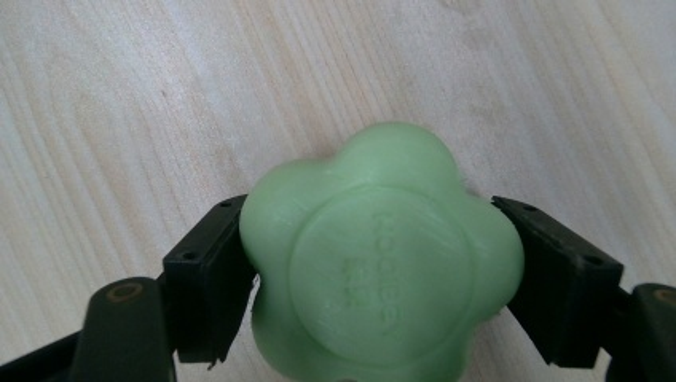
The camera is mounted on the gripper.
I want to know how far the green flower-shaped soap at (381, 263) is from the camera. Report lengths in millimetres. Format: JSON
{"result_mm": 61}

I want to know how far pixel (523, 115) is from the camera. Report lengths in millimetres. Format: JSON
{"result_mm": 102}

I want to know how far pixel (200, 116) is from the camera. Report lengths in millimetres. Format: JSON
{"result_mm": 103}

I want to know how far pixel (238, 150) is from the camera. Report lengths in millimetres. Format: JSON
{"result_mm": 103}

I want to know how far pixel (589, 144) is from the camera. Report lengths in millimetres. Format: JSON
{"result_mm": 103}

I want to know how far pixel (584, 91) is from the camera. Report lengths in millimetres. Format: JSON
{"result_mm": 101}

